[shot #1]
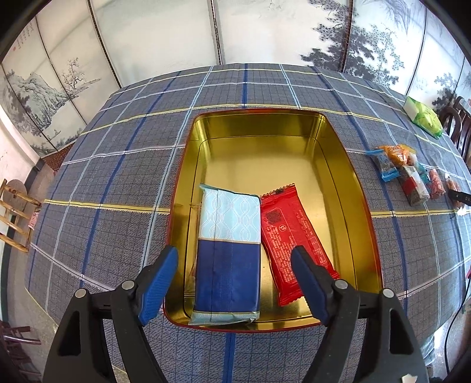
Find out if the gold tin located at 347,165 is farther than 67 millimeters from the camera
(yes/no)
Yes.
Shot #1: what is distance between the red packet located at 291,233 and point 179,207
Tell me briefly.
It's about 109 millimeters.
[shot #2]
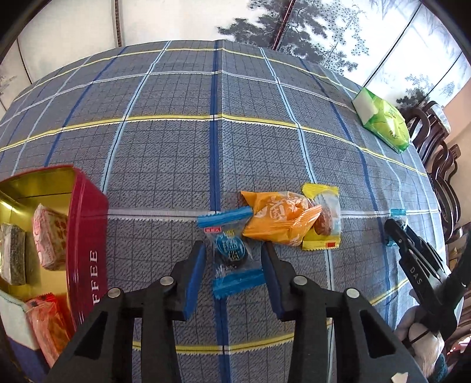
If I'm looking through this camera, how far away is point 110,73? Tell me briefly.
Roughly 197 millimeters from the viewpoint.
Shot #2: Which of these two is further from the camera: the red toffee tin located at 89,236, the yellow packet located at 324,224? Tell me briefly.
Looks like the yellow packet.
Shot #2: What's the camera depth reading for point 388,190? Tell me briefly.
Point 388,190 sits about 210 millimeters away.
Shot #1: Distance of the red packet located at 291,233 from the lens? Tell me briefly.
The red packet located at 291,233 sits about 165 millimeters away.
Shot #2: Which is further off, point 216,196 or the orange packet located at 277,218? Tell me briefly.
My answer is point 216,196.
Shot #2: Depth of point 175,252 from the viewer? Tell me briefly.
It's roughly 128 millimeters from the lens.
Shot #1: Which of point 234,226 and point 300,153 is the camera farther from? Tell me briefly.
That's point 300,153.
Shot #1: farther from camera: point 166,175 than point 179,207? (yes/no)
Yes.
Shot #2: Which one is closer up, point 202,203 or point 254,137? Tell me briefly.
Point 202,203 is closest.
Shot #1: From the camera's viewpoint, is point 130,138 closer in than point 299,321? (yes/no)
No.
